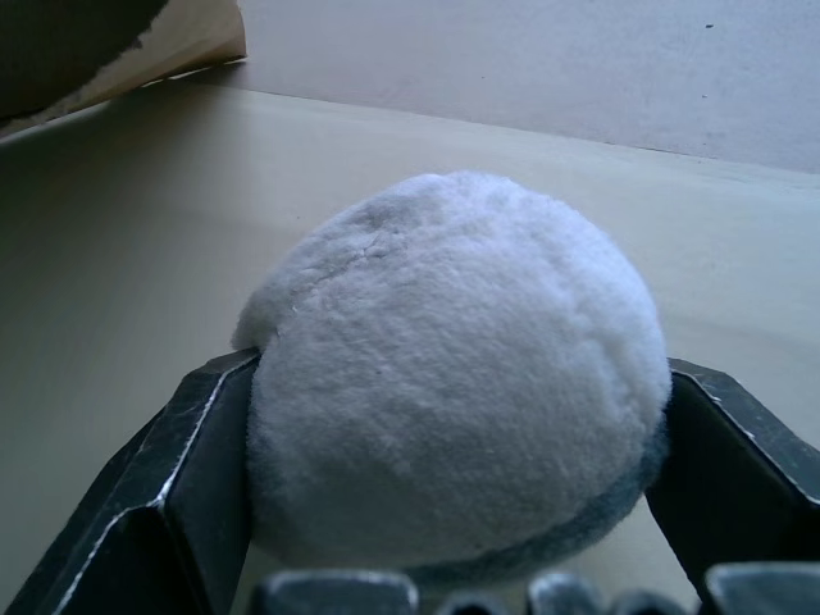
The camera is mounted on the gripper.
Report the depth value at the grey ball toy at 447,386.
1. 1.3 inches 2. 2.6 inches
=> 2.
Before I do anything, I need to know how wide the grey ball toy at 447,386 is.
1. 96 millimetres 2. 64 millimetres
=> 2.
